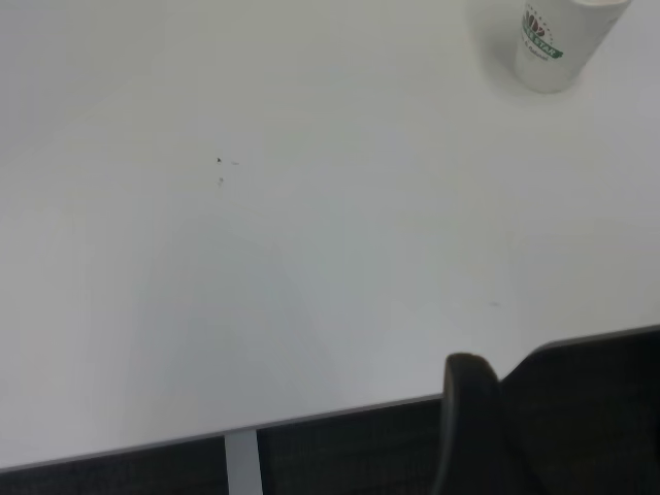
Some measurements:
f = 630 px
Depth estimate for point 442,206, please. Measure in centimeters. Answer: 54.7 centimeters
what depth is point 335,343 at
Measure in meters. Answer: 0.495 meters
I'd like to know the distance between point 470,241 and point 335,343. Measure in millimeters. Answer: 145 millimeters
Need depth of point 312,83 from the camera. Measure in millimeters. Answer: 607 millimeters
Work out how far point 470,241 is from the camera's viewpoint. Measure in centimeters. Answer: 53.3 centimeters
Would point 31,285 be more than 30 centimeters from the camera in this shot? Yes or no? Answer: yes
